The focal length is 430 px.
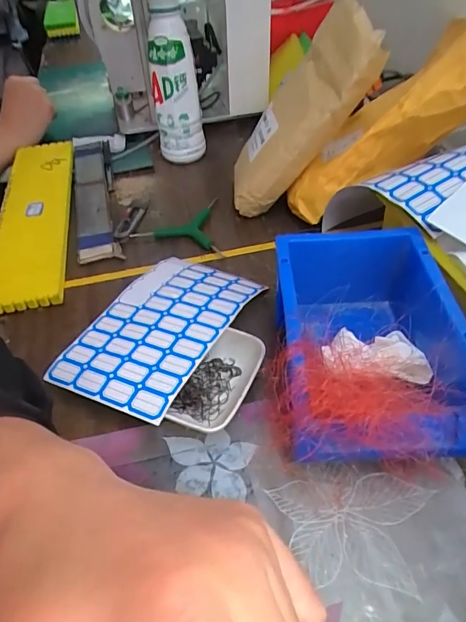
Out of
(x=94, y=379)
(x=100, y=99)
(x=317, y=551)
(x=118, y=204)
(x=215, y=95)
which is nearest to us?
(x=317, y=551)

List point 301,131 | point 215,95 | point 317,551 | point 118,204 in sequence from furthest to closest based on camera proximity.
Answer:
point 215,95 → point 118,204 → point 301,131 → point 317,551

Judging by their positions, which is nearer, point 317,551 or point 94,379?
point 317,551

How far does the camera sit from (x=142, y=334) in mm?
374

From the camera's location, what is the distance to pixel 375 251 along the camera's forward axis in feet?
1.229

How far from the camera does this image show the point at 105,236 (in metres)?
0.504

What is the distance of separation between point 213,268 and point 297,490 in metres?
0.253

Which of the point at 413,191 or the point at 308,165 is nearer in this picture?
the point at 413,191

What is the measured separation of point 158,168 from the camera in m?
0.665

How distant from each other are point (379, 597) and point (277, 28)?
0.914 meters

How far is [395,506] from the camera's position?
0.283 metres

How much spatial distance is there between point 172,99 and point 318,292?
375 mm

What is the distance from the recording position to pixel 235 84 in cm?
72.2

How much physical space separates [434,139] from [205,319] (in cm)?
31.4

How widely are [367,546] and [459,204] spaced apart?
0.270 metres

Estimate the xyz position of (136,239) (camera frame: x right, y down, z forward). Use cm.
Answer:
(-11.5, -8.4, 51.1)

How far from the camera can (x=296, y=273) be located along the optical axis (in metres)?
0.392

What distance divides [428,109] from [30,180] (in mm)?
525

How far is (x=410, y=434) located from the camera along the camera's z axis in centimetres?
27.3

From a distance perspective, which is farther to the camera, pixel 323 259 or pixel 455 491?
pixel 323 259

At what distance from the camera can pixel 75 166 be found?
63.3 cm

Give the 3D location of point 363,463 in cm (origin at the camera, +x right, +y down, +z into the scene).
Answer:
(9.2, 10.9, 30.1)

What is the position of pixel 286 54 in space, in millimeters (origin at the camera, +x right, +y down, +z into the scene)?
(101, -488, 841)
